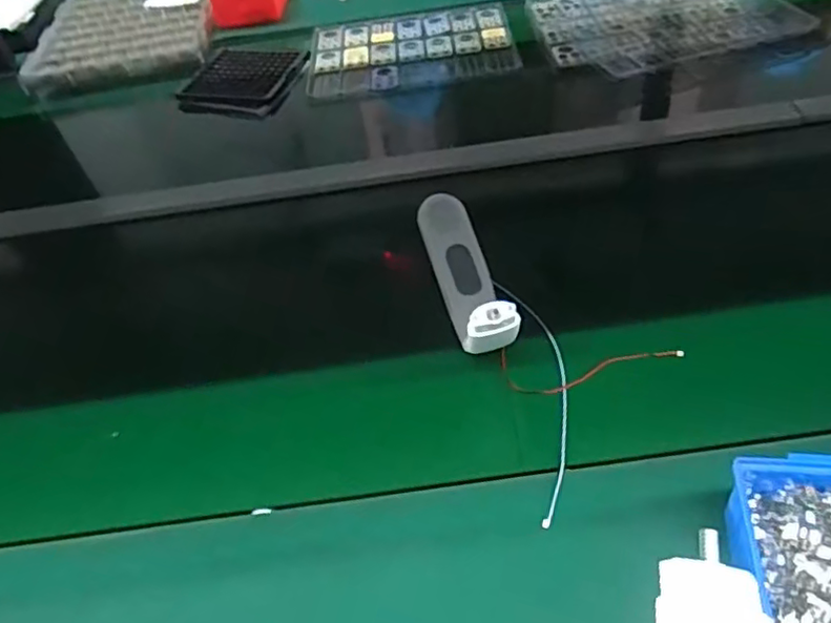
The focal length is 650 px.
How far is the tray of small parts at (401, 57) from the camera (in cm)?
103.6
